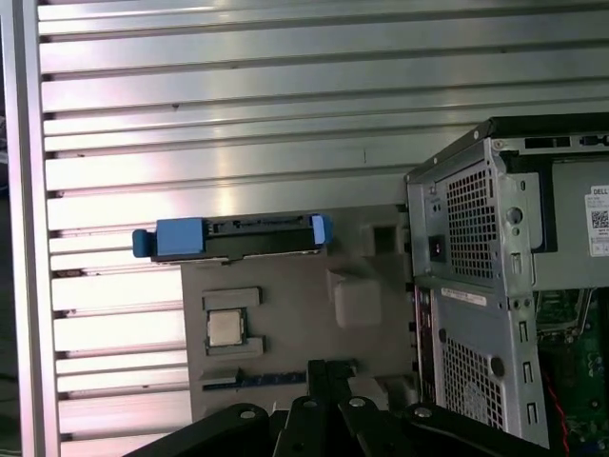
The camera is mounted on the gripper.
Now determine: the spot at <316, 33> or the disk at <228, 237>, which is farther from the camera?
spot at <316, 33>
what is distance between the disk at <228, 237> and the spot at <536, 267>
Give it in inches.
7.2
From the camera's point of view, which is nearer: the spot at <75, 410> or the spot at <536, 267>?
spot at <536, 267>
distance camera the spot at <515, 287>
Give it in inches.
8.2
